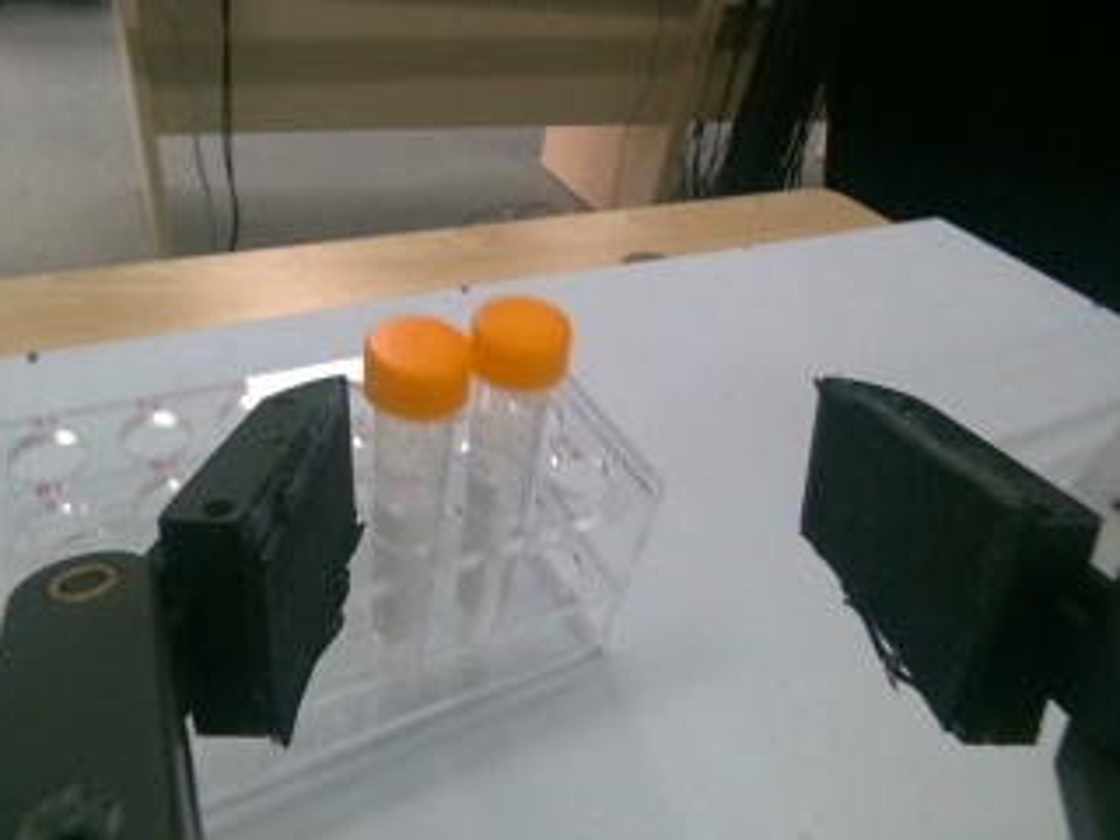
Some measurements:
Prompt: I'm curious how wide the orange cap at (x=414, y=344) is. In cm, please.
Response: Just about 1.9 cm.

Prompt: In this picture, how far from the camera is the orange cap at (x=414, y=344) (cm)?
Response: 14.6 cm.

